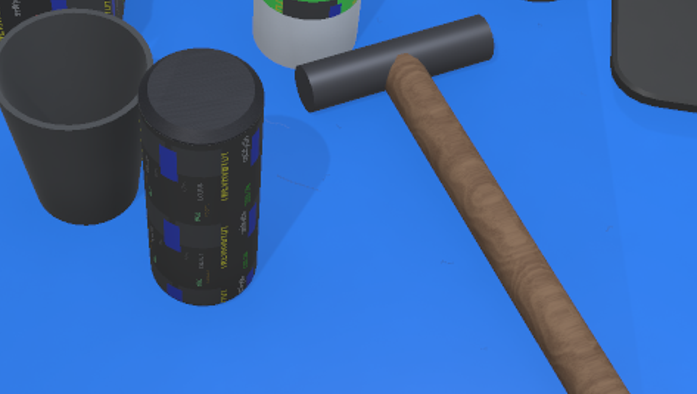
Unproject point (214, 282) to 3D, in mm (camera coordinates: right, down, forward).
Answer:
(-64, 41, 617)

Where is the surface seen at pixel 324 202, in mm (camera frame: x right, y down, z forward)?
(-12, 3, 681)

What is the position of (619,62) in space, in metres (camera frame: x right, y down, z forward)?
(0.153, -0.076, 0.744)

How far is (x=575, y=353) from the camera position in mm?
611

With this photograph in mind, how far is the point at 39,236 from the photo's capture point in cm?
65.3

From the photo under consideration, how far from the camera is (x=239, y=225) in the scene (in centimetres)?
58.9

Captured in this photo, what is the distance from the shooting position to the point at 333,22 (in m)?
0.710

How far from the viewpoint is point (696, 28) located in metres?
0.765

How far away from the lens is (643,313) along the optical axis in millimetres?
656

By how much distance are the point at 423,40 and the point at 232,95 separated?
7.97 inches

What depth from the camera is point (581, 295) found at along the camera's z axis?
2.164 ft

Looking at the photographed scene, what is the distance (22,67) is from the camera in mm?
628

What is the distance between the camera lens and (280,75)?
2.397ft
